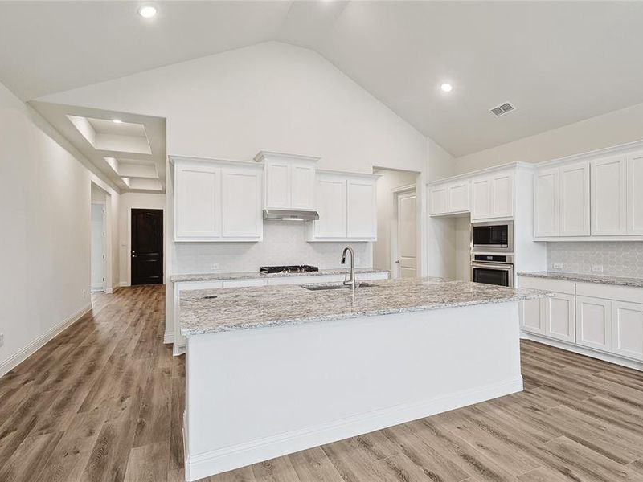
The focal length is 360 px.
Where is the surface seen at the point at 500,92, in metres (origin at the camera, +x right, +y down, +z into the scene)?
(2.29, -1.89, 4.51)

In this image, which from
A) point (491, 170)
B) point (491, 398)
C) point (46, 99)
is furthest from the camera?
point (491, 170)

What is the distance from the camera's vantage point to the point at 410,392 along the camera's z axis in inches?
98.7

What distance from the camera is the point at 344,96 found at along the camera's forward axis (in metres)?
5.56

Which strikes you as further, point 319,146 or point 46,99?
point 319,146

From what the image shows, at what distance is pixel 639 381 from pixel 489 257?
210cm

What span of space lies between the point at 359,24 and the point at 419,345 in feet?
13.2

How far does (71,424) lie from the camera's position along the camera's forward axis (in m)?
2.54

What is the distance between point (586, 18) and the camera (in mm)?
3228

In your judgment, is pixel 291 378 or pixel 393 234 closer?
pixel 291 378

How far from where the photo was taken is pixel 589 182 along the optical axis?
12.9ft

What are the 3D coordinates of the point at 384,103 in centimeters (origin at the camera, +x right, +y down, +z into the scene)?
(103, -223, 580)

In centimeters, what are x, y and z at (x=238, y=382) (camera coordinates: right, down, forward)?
(-46, 79, 203)

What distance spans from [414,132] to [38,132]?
17.0 feet

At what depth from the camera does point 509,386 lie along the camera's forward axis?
289 cm

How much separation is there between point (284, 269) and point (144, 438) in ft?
8.81

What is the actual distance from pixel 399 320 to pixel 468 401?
3.00 feet

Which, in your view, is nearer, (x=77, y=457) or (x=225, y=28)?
(x=77, y=457)

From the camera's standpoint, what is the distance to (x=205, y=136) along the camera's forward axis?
15.5ft

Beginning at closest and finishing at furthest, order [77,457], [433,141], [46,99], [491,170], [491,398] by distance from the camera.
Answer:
1. [77,457]
2. [491,398]
3. [46,99]
4. [491,170]
5. [433,141]

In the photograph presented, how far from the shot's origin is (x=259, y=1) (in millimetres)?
3834

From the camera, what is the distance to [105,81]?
4.22 meters

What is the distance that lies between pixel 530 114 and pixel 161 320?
6.11m
